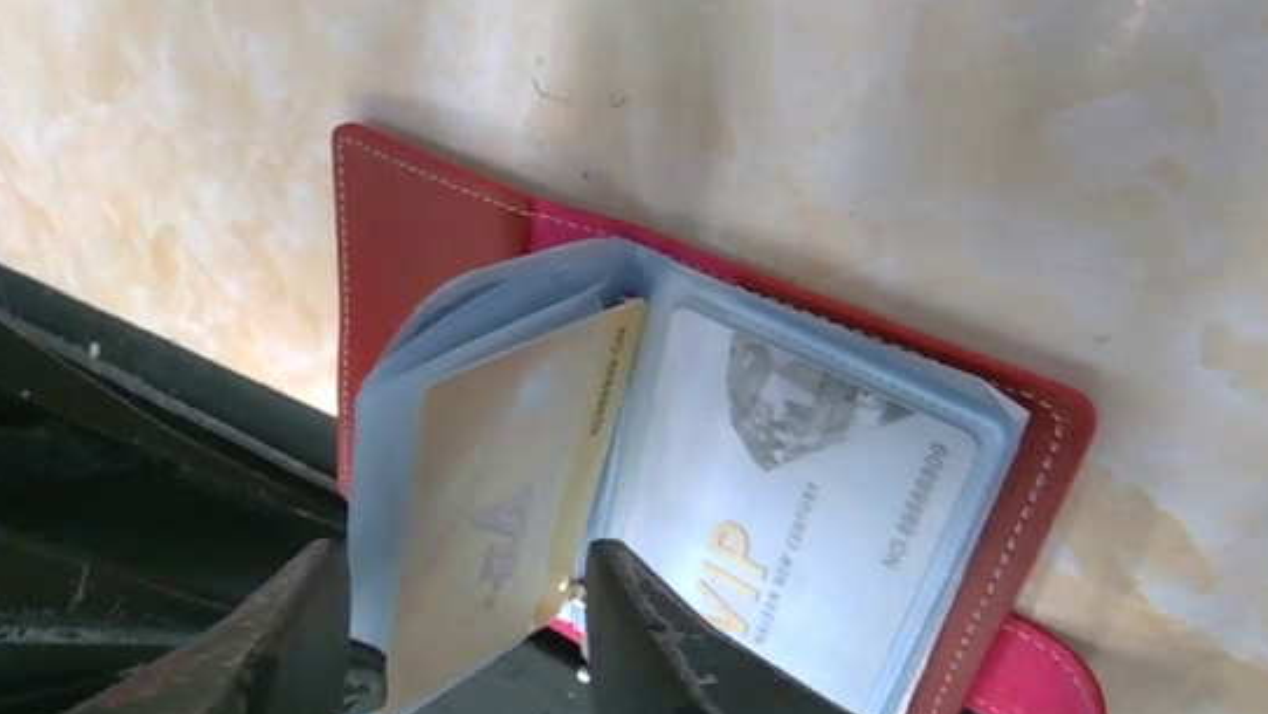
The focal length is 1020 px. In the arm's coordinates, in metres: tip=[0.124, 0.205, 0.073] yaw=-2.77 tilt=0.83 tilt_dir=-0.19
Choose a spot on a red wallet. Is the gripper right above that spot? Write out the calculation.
Red wallet: at (433, 221)
Where the gripper would land: (673, 429)
Offset right in the image: about -0.063 m
Offset up in the image: about 0.026 m
Image right, in the arm's axes = (cos(yaw), sin(yaw)) = (cos(-2.77), sin(-2.77)) = (-0.932, -0.363)
Image up, in the arm's axes = (-sin(yaw), cos(yaw)) = (0.363, -0.932)
Move = offset right * image right + offset up * image up = -0.063 * (-0.932, -0.363) + 0.026 * (0.363, -0.932) = (0.068, -0.001) m
New position = tip + move = (0.124, 0.205) + (0.068, -0.001) = (0.192, 0.204) m
Length of the move = sqrt(0.068^2 + (-0.001)^2) = 0.068 m
Lined up (within 0.02 m)? 0.068 >= 0.02, so no
